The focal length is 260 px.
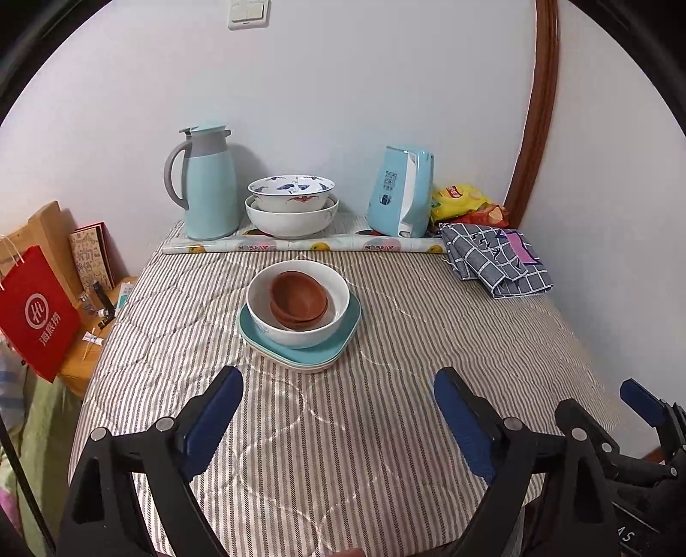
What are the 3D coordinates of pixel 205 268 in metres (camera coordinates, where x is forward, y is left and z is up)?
(0.442, 0.246, 0.054)

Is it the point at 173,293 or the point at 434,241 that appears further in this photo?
the point at 434,241

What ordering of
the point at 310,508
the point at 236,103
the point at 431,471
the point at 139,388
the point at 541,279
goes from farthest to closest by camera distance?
the point at 541,279
the point at 236,103
the point at 139,388
the point at 431,471
the point at 310,508

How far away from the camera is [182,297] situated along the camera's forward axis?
0.385 meters

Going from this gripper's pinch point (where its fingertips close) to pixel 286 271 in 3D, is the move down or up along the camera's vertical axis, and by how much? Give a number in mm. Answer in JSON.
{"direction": "up", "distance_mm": 68}

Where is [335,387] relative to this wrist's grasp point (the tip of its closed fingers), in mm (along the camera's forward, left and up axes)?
(172, 3, -72)

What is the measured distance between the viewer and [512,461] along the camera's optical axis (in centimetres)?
5.3

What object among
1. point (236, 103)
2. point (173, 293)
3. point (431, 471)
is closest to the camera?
point (431, 471)

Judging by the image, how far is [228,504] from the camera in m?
0.183

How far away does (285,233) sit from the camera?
0.484 m

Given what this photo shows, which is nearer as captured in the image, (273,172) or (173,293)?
(173,293)

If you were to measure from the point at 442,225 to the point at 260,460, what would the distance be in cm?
53.9

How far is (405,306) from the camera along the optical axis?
1.376 ft

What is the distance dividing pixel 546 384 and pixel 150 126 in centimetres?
98.6

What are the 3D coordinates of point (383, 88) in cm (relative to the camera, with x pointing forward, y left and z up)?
(46.7, -10.4, 49.2)

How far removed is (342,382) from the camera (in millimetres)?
307

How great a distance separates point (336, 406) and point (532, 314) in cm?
44.2

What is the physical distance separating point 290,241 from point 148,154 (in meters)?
0.463

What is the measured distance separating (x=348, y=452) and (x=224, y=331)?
232mm

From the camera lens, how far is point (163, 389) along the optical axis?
264 mm

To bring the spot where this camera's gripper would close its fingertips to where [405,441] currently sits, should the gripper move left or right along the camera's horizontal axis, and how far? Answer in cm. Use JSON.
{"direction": "right", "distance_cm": 7.4}

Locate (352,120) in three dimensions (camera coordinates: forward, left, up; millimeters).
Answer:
(517, -32, 417)

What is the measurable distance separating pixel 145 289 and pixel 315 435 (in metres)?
0.387

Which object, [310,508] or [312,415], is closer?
[310,508]

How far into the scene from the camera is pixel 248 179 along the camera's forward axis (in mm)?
572

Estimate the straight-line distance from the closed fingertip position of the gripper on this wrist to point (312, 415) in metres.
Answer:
0.173

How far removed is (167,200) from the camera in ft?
1.823
